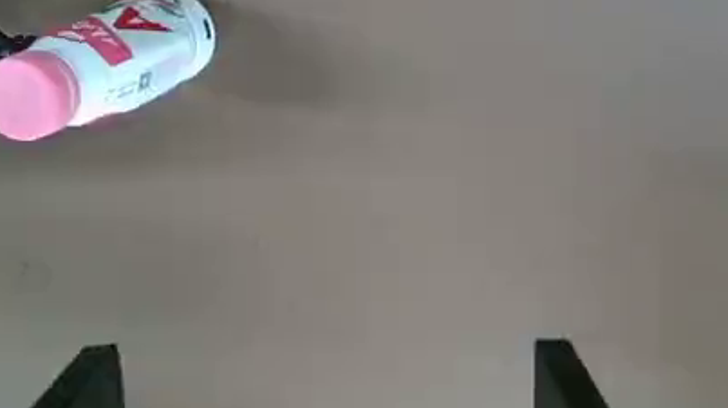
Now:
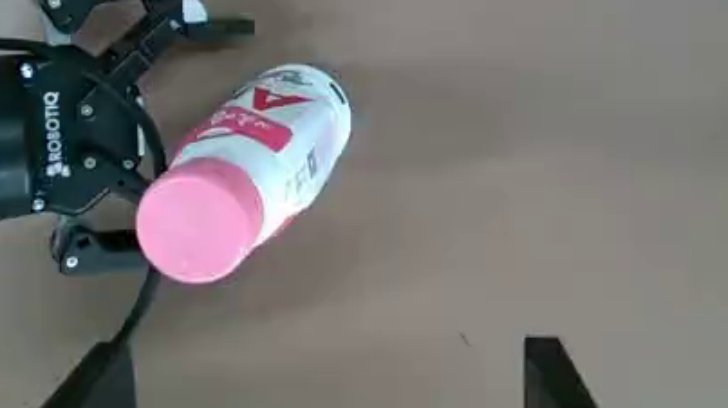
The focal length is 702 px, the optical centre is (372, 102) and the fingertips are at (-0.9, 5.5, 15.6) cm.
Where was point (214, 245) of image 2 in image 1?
[32, 118]
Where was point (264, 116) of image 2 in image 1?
[117, 35]
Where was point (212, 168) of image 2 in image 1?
[48, 62]
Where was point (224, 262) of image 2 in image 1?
[36, 131]
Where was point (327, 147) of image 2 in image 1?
[169, 68]
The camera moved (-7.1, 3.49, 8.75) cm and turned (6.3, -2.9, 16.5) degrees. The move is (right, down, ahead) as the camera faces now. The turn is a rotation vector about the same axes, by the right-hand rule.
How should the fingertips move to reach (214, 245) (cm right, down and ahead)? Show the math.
In image 1: (32, 118)
Lens distortion: small
Without the rotation = (32, 118) rotated by (-6.3, 2.9, -16.5) degrees = (99, 284)
Parallax in x = 99 - 214 = -115 px
Pixels from centre = 99 - 372 = -273 px
Depth = (focal length * move right - pixels from centre * move ahead) / parallax = (702 * (-7.1) - (-273) * 8.75) / (-115) = (-4984.2 - (-2388.75)) / (-115) = -2595.45 / (-115) = 22.6 cm
Right of the camera = (x - centre x) * depth / focal length = (214 - 372) * 22.6 / 702 = -5.1 cm
Down from the camera = (y - centre y) * depth / focal length = (245 - 102) * 22.6 / 702 = 4.6 cm
From the fingertips = (right, down, depth) - fingertips = (-5.1, 4.6, 22.6) - (-0.9, 5.5, 15.6) = (-4.2, -0.9, 7.0) cm
Between the fingers? no
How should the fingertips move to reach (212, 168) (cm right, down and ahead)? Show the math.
In image 1: (48, 62)
Lens distortion: small
Without the rotation = (48, 62) rotated by (-6.3, 2.9, -16.5) degrees = (101, 226)
Parallax in x = 101 - 212 = -111 px
Pixels from centre = 101 - 372 = -271 px
Depth = (focal length * move right - pixels from centre * move ahead) / parallax = (702 * (-7.1) - (-271) * 8.75) / (-111) = (-4984.2 - (-2371.25)) / (-111) = -2612.95 / (-111) = 23.5 cm
Right of the camera = (x - centre x) * depth / focal length = (212 - 372) * 23.5 / 702 = -5.4 cm
Down from the camera = (y - centre y) * depth / focal length = (168 - 102) * 23.5 / 702 = 2.2 cm
From the fingertips = (right, down, depth) - fingertips = (-5.4, 2.2, 23.5) - (-0.9, 5.5, 15.6) = (-4.5, -3.3, 7.9) cm
Between the fingers? no
